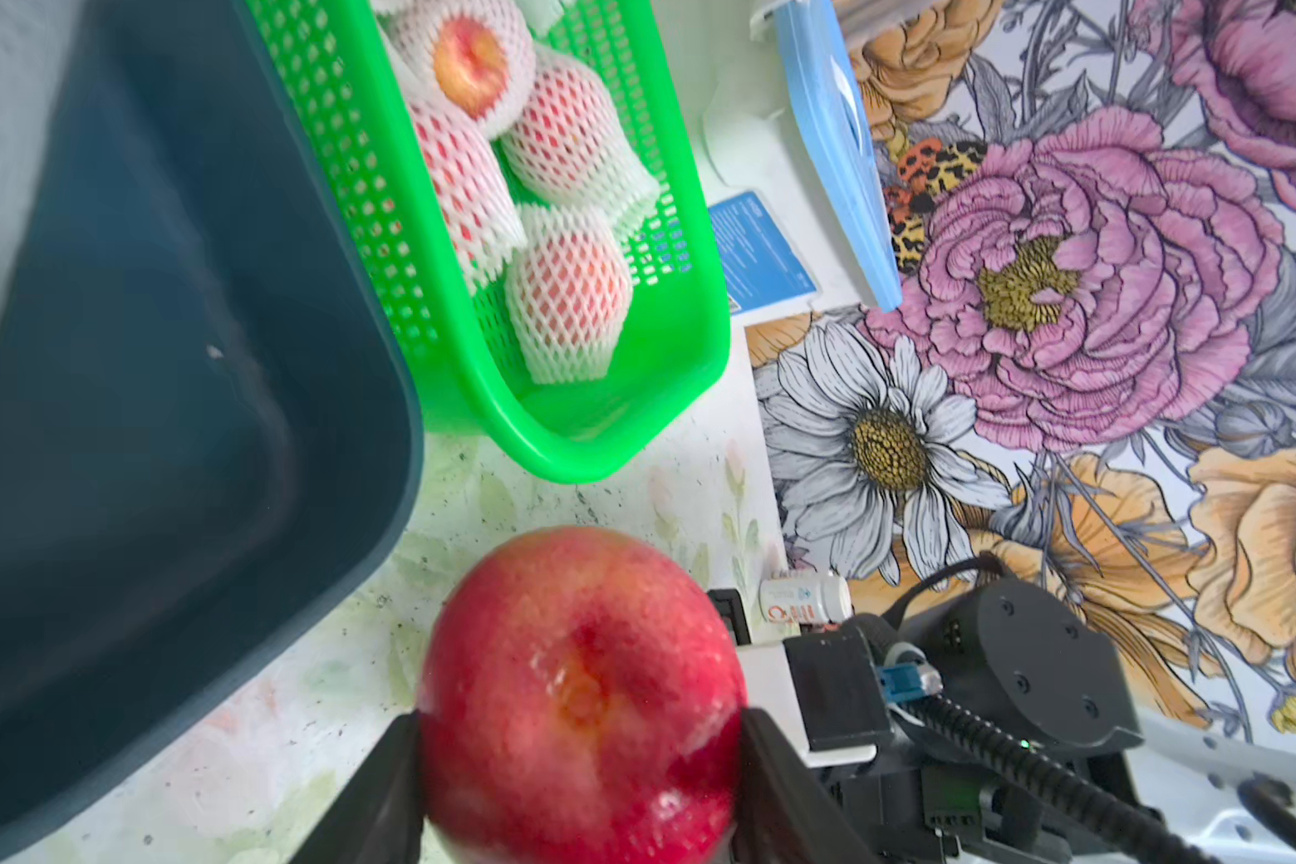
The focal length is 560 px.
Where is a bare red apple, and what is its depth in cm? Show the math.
Location: (581, 725)
Opposite edges: (419, 710), (739, 744)
Size in the image = √((739 − 419)² + (744 − 710)²) = 322 px
True size ≈ 5.1 cm
Distance = focal length × true size / size in the image = 560 × 5.1 / 322 = 8.9 cm
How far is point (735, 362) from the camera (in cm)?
67.5
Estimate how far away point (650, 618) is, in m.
0.091
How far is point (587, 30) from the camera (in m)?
0.362
